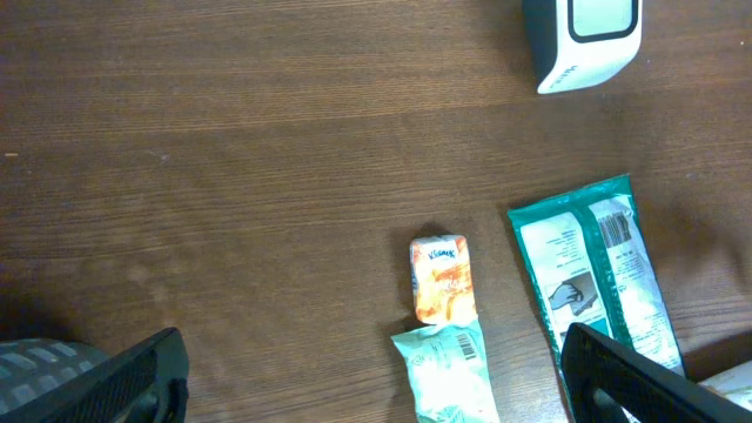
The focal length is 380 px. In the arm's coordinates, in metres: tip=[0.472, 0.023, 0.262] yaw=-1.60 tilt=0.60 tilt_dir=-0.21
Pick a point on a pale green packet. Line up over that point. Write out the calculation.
Pale green packet: pixel (442, 350)
Going straight down, the gripper lands at: (340, 285)
Gap right in the image ~ 0.090 m
Gap up in the image ~ -0.054 m
Image right, in the arm's axes = (cos(yaw), sin(yaw)) = (cos(-1.60), sin(-1.60)) = (-0.029, -1.000)
Image up, in the arm's axes = (-sin(yaw), cos(yaw)) = (1.000, -0.029)
Move = gap right * image right + gap up * image up = 0.090 * (-0.029, -1.000) + (-0.054) * (1.000, -0.029) = (-0.057, -0.088) m
Target = tip + move = (0.472, 0.023) + (-0.057, -0.088) = (0.415, -0.065) m
Length of the move = sqrt((-0.057)**2 + (-0.088)**2) = 0.105 m
Already lined up (within 0.02 m)? 0.105 >= 0.02, so no
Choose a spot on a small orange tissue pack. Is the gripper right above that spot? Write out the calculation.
Small orange tissue pack: pixel (440, 256)
Going straight down, the gripper lands at: (340, 285)
Gap right in the image ~ 0.088 m
Gap up in the image ~ 0.028 m
Image right, in the arm's axes = (cos(yaw), sin(yaw)) = (cos(-1.60), sin(-1.60)) = (-0.029, -1.000)
Image up, in the arm's axes = (-sin(yaw), cos(yaw)) = (1.000, -0.029)
Move = gap right * image right + gap up * image up = 0.088 * (-0.029, -1.000) + 0.028 * (1.000, -0.029) = (0.025, -0.089) m
Target = tip + move = (0.472, 0.023) + (0.025, -0.089) = (0.497, -0.066) m
Length of the move = sqrt(0.025**2 + (-0.089)**2) = 0.092 m
Lined up (within 0.02 m)? 0.092 >= 0.02, so no
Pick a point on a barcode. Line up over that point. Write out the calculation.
Barcode: pixel (615, 225)
Going straight down, the gripper lands at: (340, 285)
Gap right in the image ~ 0.276 m
Gap up in the image ~ 0.063 m
Image right, in the arm's axes = (cos(yaw), sin(yaw)) = (cos(-1.60), sin(-1.60)) = (-0.029, -1.000)
Image up, in the arm's axes = (-sin(yaw), cos(yaw)) = (1.000, -0.029)
Move = gap right * image right + gap up * image up = 0.276 * (-0.029, -1.000) + 0.063 * (1.000, -0.029) = (0.055, -0.278) m
Target = tip + move = (0.472, 0.023) + (0.055, -0.278) = (0.527, -0.255) m
Length of the move = sqrt(0.055**2 + (-0.278)**2) = 0.283 m
Already lined up (within 0.02 m)? 0.283 >= 0.02, so no
